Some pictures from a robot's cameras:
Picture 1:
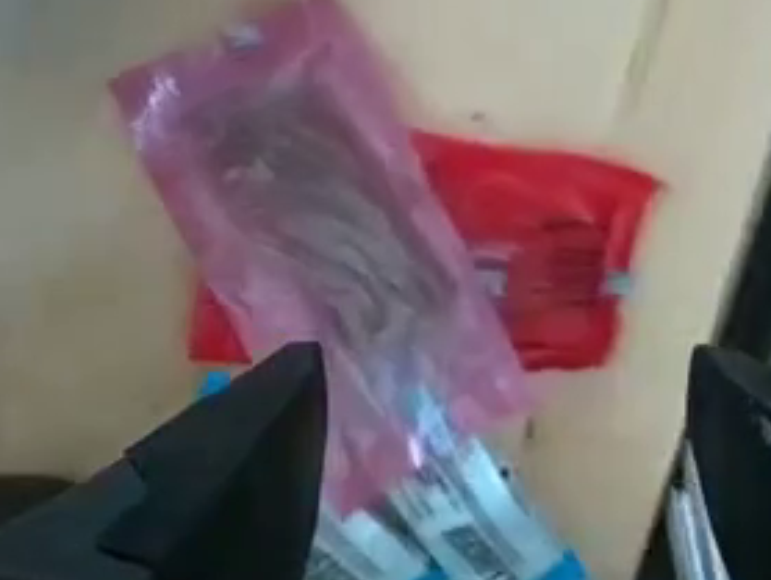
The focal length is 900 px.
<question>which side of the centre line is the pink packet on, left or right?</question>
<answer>Left.</answer>
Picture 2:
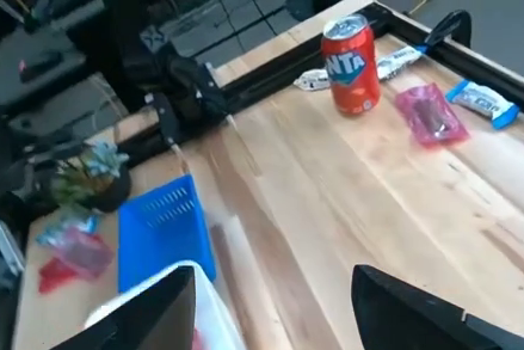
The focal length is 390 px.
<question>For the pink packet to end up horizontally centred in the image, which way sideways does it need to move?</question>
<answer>Left.</answer>
